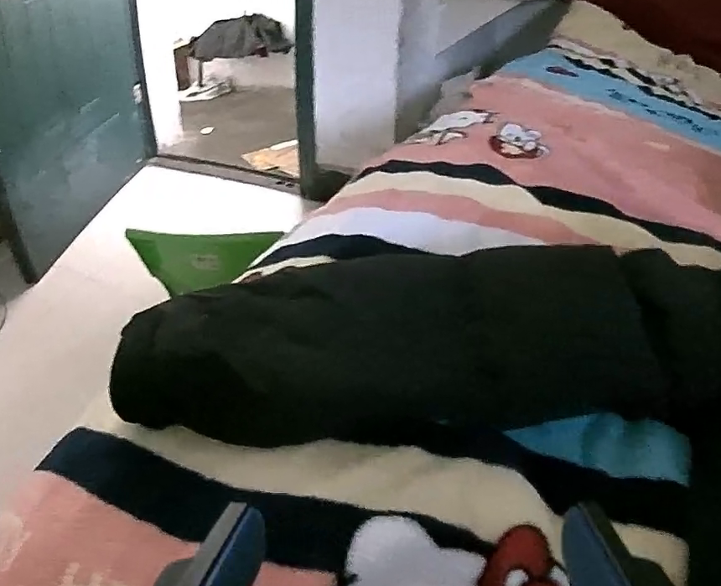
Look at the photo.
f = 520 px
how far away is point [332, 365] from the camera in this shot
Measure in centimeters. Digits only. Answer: 27.8
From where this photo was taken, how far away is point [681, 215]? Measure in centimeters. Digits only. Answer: 50.8
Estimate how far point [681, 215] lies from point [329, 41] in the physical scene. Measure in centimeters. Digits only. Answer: 102.6
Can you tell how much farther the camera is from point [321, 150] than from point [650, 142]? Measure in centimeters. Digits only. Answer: 71.8
